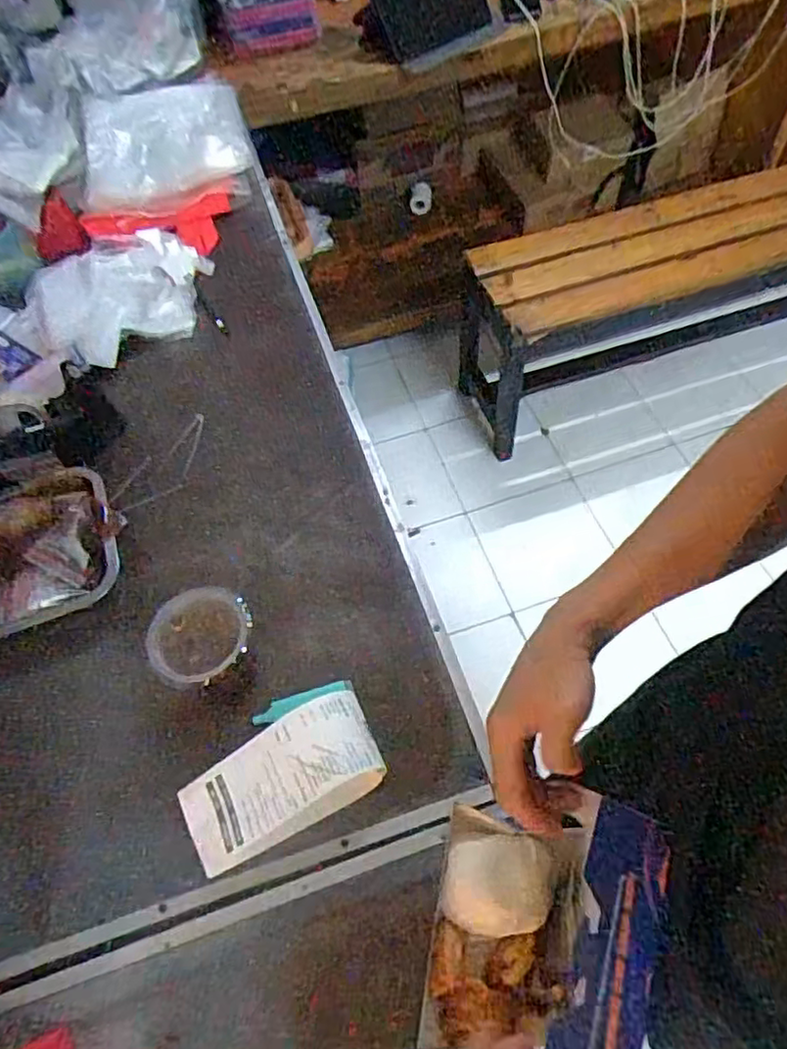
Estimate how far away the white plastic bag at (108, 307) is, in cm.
97.3
